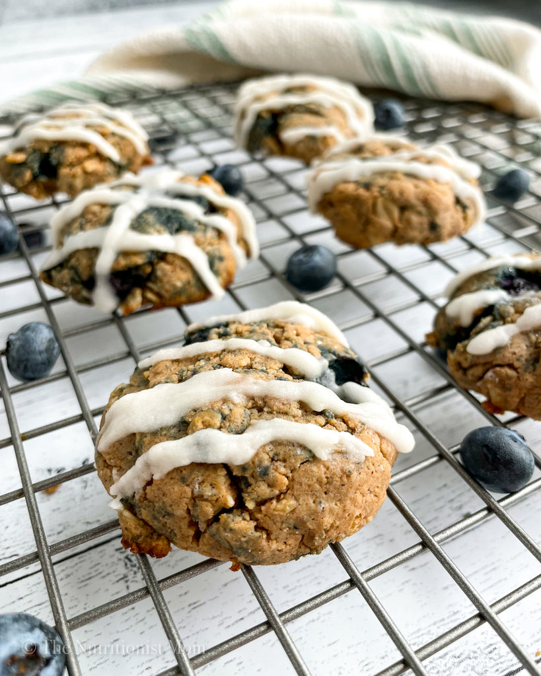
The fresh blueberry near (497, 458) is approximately 1.6cm in width.
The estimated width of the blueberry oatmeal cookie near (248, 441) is 5.6cm.
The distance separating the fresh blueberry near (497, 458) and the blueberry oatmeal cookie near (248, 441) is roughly 5.5cm.
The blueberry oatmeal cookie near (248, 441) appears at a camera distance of 17.2cm.
